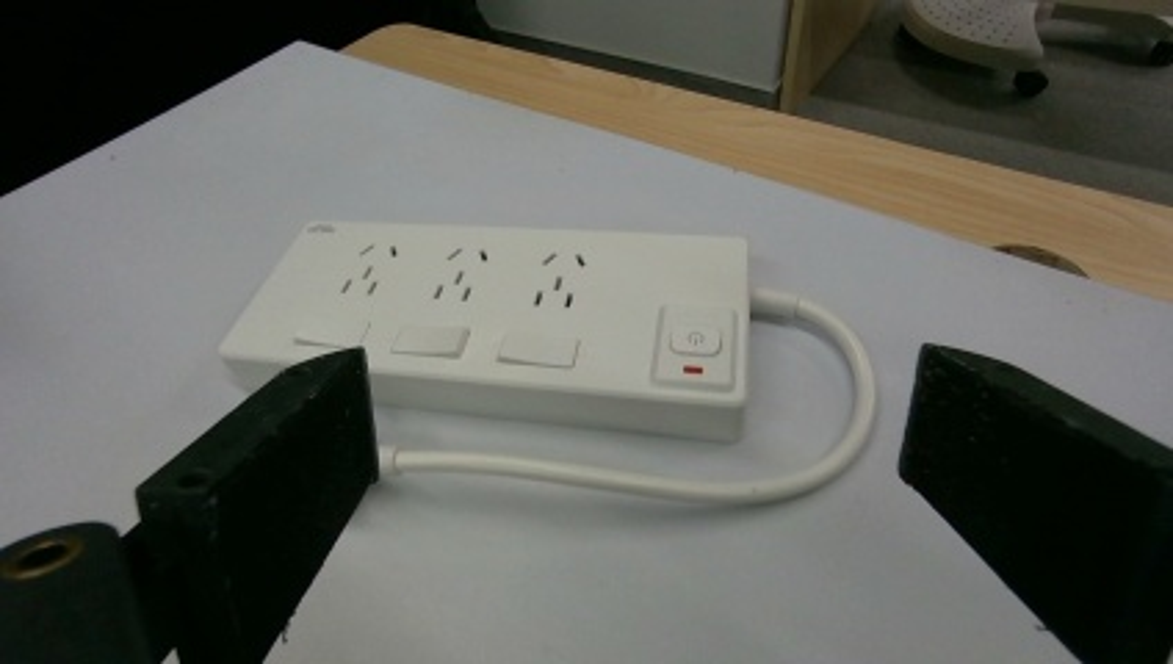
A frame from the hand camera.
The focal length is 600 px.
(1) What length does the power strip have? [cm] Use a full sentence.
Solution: The length of the power strip is about 21.2 cm.
